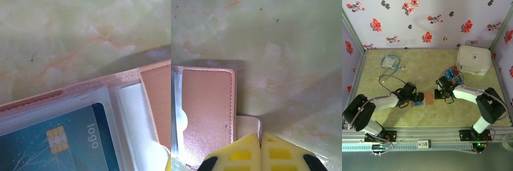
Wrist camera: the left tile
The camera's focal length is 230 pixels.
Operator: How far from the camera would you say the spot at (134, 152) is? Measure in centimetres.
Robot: The camera is separated from the spot at (134, 152) by 12.4 centimetres.
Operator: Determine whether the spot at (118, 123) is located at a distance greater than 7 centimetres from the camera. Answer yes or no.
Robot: Yes
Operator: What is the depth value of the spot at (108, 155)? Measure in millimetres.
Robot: Looking through the camera, the spot at (108, 155) is about 113 millimetres away.
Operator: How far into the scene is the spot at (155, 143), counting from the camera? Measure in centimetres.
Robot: The distance from the camera to the spot at (155, 143) is 12.6 centimetres.
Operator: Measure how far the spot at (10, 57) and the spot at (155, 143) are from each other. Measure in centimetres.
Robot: The spot at (155, 143) lies at a distance from the spot at (10, 57) of about 8.7 centimetres.
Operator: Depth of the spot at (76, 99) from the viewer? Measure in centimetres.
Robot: Looking through the camera, the spot at (76, 99) is about 10.8 centimetres away.
